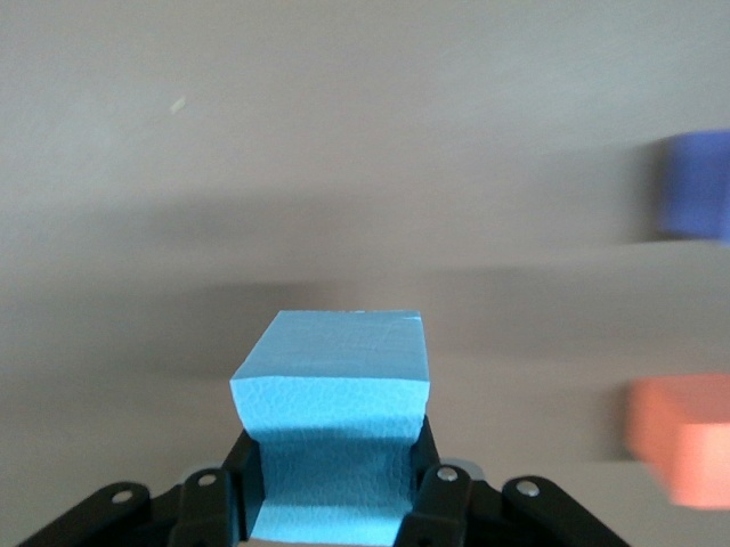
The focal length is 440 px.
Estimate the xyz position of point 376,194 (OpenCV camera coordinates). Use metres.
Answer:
(0.006, -0.053, 0.289)

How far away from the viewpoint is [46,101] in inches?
11.09

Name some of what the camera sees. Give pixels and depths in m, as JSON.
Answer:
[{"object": "blue block", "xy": [333, 416], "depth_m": 0.127}]

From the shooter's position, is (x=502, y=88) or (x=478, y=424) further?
(x=478, y=424)

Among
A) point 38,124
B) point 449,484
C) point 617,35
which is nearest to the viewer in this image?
point 449,484

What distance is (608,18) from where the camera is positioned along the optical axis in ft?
0.833

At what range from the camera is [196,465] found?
1.164 feet

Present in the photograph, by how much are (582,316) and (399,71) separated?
203 millimetres

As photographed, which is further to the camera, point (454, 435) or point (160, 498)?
point (454, 435)

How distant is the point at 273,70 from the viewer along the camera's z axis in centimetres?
27.2

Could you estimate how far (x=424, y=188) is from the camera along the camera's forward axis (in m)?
0.286

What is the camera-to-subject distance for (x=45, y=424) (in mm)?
349

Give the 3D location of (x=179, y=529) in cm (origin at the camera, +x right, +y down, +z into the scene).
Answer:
(-3.8, 5.1, 8.8)

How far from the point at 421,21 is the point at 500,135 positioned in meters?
0.082

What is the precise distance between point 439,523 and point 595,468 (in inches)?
12.28

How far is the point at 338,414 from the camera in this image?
127mm

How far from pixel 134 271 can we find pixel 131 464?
0.542ft

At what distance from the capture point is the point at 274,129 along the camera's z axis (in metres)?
0.281
